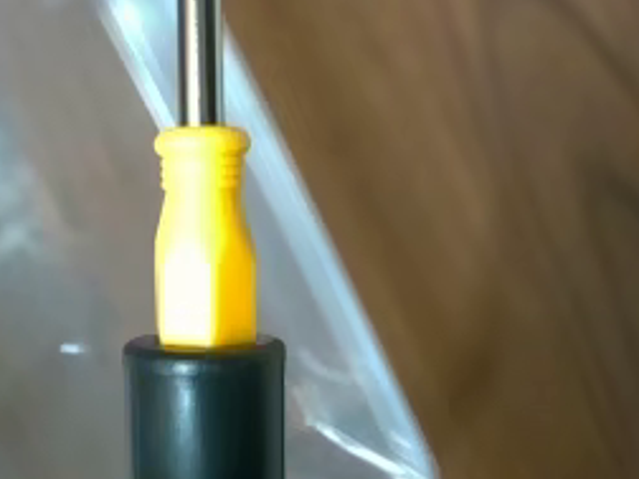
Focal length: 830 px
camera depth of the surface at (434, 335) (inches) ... 16
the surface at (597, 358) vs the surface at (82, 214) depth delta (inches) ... 3
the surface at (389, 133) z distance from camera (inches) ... 15
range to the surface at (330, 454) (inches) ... 14
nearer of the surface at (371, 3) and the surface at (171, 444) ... surface at (171, 444)
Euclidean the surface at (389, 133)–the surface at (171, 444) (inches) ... 13
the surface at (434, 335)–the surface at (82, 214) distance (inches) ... 7
